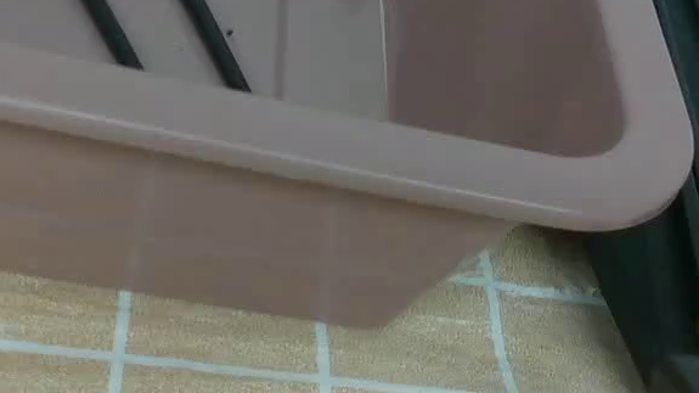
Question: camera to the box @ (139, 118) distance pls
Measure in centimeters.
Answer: Looks like 17.6 cm.

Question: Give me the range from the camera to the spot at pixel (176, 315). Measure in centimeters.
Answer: I'd say 26.2 cm.

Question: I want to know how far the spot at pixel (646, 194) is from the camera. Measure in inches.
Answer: Its depth is about 8.1 in.

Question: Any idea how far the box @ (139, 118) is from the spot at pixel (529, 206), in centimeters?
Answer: Just about 7.0 cm.

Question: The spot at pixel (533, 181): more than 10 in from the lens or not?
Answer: no

